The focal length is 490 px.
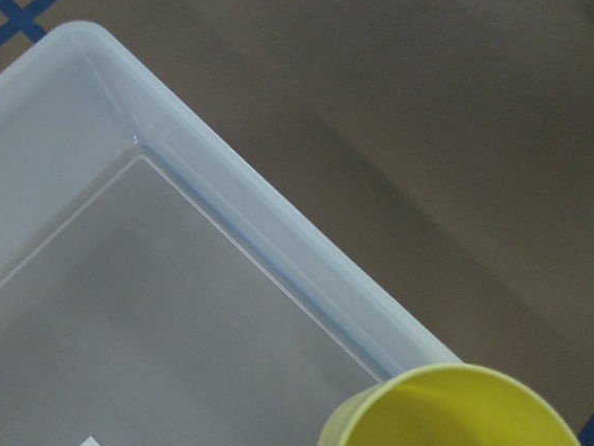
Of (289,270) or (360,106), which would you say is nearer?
(289,270)

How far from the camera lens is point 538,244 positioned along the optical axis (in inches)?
11.25

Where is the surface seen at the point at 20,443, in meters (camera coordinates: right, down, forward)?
(-0.137, 0.109, 0.240)

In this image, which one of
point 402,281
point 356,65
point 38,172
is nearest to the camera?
point 38,172

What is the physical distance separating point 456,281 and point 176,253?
15.7 cm

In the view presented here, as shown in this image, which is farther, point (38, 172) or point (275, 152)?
point (275, 152)

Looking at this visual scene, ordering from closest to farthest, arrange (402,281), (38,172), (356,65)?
(38,172)
(402,281)
(356,65)

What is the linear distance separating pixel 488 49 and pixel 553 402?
8.35 inches

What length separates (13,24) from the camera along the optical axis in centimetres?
28.0

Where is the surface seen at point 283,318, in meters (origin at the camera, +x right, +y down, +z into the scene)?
(-0.007, 0.052, 0.264)

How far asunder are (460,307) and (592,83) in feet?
0.558

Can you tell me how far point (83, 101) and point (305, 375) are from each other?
177 mm

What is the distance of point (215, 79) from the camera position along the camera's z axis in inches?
11.25

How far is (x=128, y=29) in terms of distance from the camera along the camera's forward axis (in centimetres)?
28.6

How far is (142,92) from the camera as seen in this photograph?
0.671ft

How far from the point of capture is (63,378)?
248 mm

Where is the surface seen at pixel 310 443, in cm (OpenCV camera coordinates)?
(0.7, 11.4, 25.3)

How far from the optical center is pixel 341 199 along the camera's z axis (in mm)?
280

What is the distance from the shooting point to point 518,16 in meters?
0.313

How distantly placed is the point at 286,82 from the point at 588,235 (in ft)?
0.659

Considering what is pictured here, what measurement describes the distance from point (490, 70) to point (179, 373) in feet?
0.841

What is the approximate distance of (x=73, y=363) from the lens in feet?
0.818

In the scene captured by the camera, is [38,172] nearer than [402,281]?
Yes
